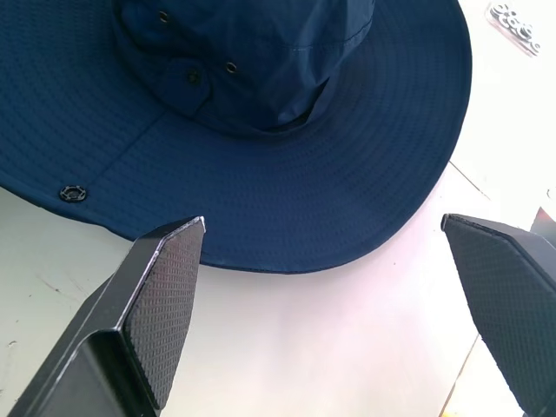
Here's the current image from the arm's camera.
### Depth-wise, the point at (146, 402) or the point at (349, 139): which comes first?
the point at (146, 402)

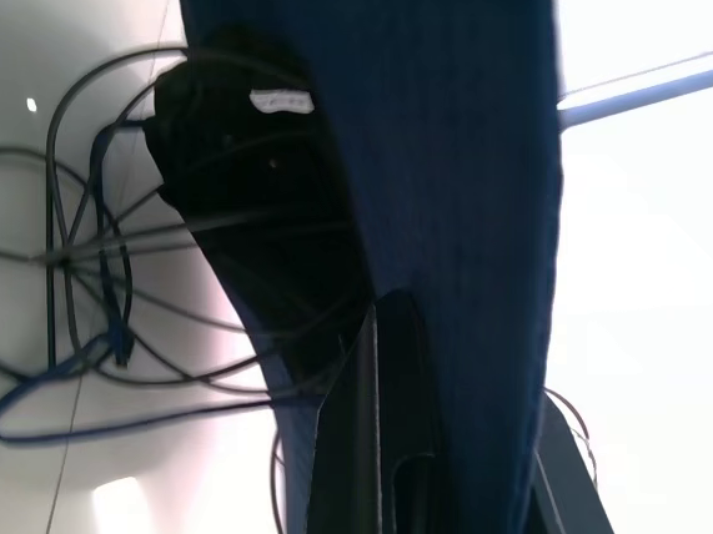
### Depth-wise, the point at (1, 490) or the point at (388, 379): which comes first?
the point at (388, 379)

